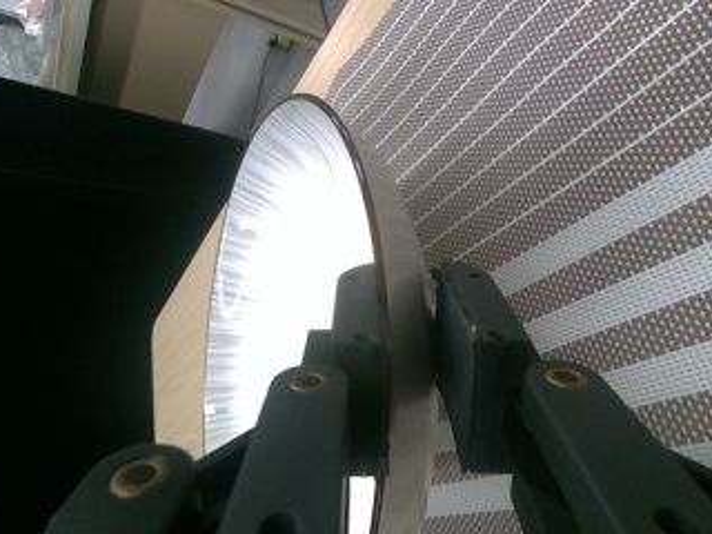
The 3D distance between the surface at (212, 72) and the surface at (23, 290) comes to 1.040 meters.
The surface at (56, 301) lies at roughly 1.254 meters from the camera.
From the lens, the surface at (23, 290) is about 1.222 meters away.
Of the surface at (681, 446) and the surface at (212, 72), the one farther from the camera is the surface at (212, 72).
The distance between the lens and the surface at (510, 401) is 0.076 meters.
